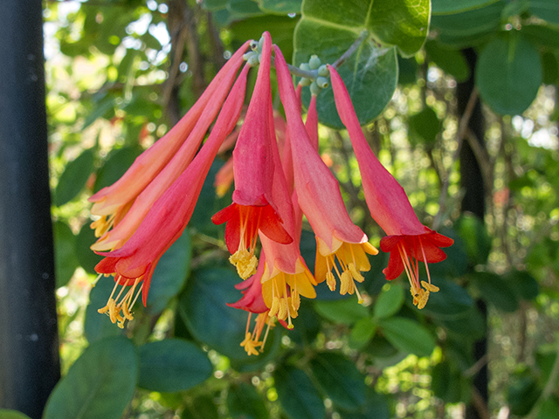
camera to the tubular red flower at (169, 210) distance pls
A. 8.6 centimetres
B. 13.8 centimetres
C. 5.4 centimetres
B
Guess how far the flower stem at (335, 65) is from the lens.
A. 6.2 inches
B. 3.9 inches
A
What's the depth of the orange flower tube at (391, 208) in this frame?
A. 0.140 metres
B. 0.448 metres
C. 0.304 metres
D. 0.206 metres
A
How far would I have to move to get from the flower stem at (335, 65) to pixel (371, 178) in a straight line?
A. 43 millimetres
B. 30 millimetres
B
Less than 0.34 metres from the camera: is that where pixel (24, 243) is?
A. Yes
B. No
A
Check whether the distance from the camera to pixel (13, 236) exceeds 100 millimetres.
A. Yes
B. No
A
